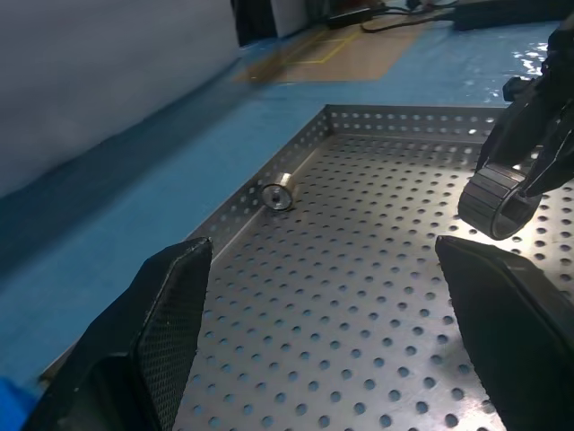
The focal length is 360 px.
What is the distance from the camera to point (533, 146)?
0.678 ft

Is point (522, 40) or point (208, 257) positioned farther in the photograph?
point (522, 40)

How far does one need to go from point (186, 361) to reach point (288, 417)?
0.490 feet

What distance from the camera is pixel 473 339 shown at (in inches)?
3.33

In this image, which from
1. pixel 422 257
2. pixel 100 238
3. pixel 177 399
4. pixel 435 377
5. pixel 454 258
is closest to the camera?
pixel 177 399

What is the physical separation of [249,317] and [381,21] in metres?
0.916

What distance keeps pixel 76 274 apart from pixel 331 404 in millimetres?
292

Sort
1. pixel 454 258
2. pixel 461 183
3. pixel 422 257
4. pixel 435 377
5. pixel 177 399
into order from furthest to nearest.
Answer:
1. pixel 461 183
2. pixel 422 257
3. pixel 435 377
4. pixel 454 258
5. pixel 177 399

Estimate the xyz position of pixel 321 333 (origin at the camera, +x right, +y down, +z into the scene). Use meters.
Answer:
(0.023, 0.081, 0.240)

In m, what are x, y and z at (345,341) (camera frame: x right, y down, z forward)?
(0.038, 0.083, 0.231)

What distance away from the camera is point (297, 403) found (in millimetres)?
207

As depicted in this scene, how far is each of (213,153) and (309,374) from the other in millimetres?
365

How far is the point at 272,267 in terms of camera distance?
30.1cm

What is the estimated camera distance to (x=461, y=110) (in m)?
0.372

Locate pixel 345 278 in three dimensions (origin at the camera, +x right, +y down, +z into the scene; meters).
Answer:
(0.045, 0.049, 0.273)

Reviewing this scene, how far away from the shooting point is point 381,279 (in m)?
0.265

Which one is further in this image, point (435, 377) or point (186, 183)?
point (186, 183)

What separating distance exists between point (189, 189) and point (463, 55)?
51.7 cm

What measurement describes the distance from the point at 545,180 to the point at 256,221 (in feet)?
0.799

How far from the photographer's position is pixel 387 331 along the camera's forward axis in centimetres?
23.0

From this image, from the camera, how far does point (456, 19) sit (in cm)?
72.1

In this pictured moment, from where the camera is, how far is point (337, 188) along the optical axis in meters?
0.371

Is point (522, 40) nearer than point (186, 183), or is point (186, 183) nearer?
point (186, 183)
